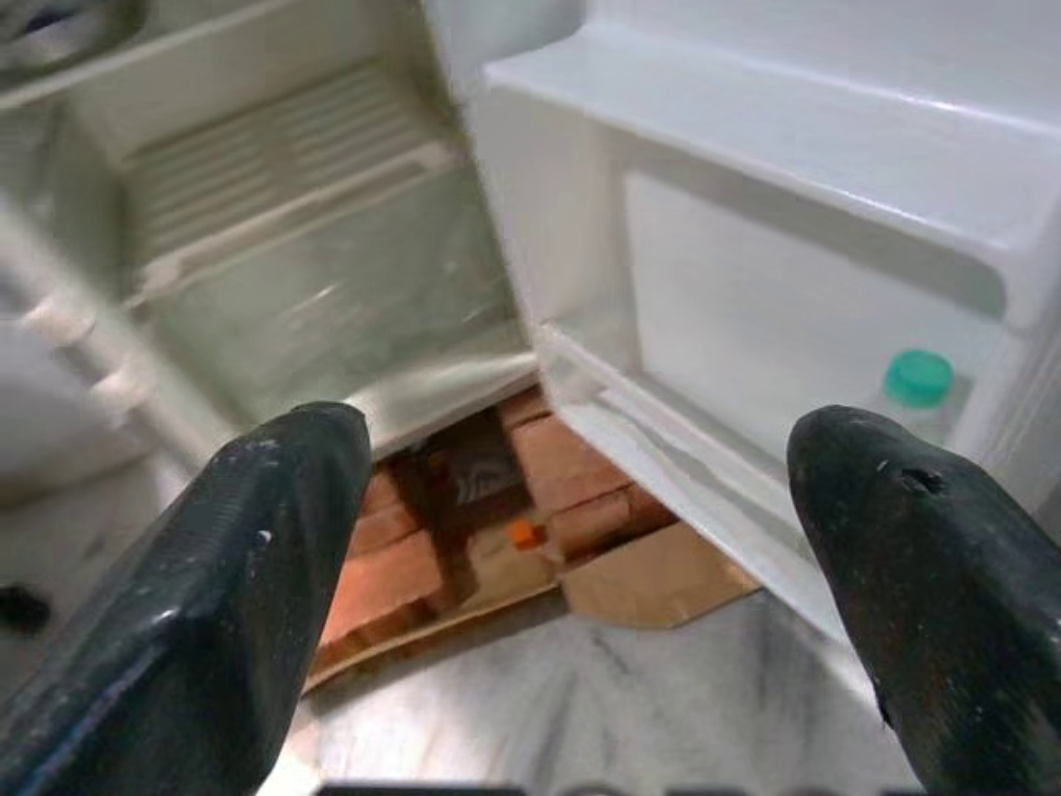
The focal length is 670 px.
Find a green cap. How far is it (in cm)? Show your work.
Location: (919, 380)
Endpoints: (918, 350), (918, 407)
Size in the image = 407 − 350 = 57 px
True size ≈ 3.3 cm
Depth = focal length × true size / size in the image = 670 × 3.3 / 57 = 38.8 cm
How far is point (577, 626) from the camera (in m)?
0.820
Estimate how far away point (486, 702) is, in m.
0.787
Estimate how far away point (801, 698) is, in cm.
72.9
